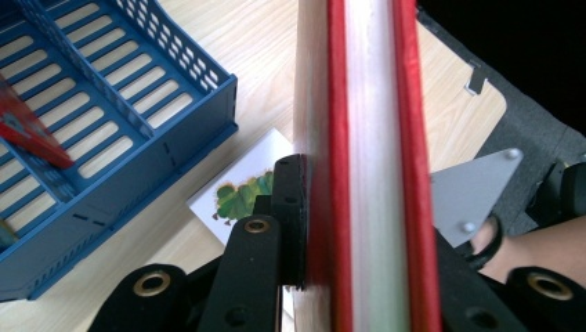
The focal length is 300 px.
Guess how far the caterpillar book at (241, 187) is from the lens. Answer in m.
0.315 m.

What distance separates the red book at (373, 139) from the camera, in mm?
50 mm.

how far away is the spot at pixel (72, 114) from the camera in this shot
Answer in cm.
31.5 cm.

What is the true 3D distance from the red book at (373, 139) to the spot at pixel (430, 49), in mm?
480 mm.

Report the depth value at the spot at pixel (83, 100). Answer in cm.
32.6 cm.

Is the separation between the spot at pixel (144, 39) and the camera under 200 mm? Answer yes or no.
No.

